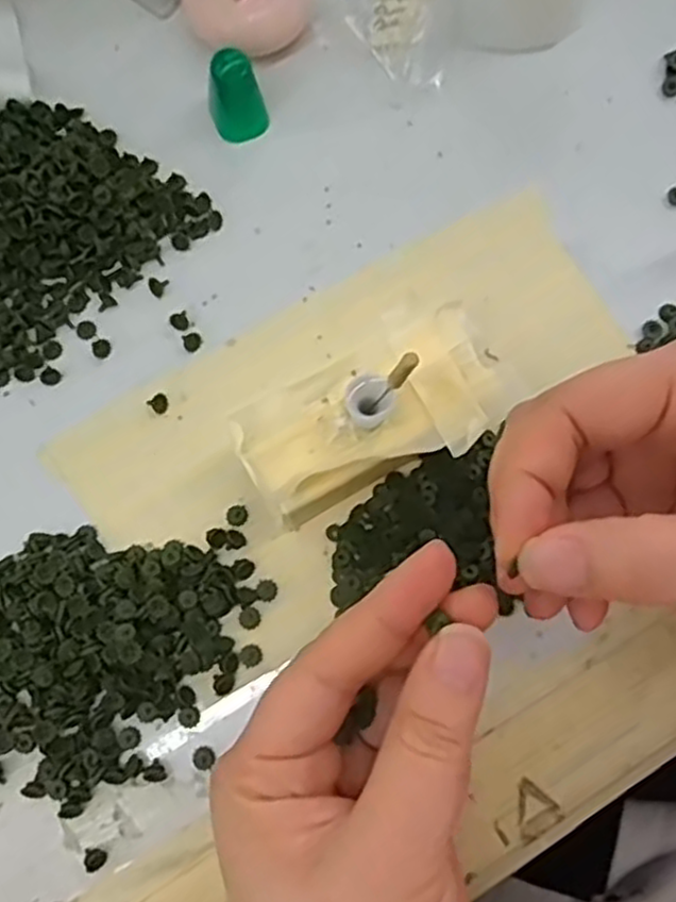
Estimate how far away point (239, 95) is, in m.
0.27
